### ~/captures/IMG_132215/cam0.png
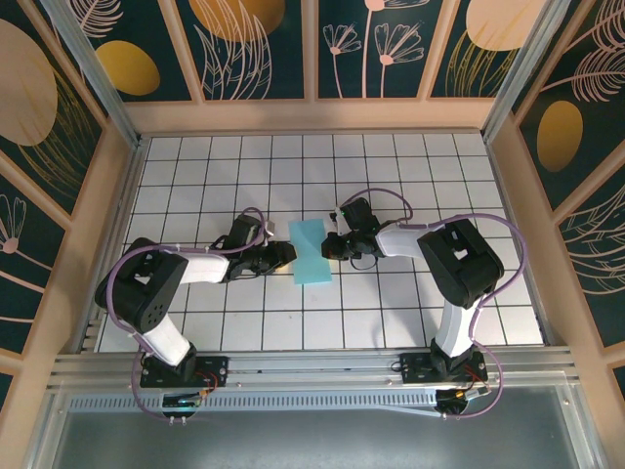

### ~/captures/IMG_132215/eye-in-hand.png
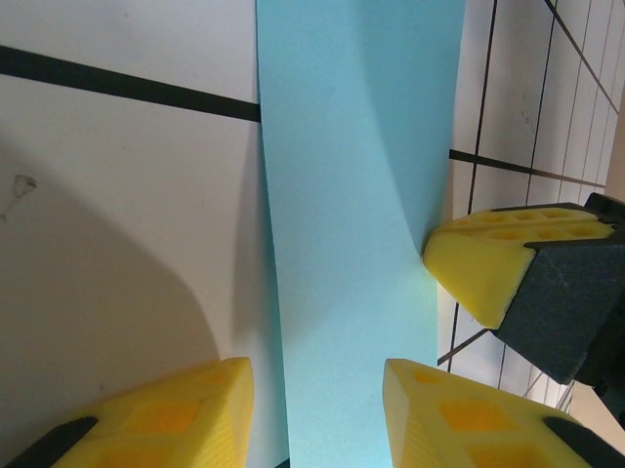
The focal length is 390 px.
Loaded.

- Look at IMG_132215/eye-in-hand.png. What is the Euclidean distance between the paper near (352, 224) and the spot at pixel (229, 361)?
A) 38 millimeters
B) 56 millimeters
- B
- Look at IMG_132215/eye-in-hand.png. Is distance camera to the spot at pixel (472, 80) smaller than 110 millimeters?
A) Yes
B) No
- B
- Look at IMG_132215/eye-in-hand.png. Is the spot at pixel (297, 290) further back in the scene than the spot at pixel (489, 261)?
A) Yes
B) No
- B
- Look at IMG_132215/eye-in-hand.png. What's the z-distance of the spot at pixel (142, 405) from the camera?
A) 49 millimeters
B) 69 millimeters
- B
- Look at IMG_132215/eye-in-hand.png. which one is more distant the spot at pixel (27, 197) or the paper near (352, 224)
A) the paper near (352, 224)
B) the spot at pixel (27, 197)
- A
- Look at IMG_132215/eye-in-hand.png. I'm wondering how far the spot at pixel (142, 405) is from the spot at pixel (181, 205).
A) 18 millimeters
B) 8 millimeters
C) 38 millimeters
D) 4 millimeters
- C
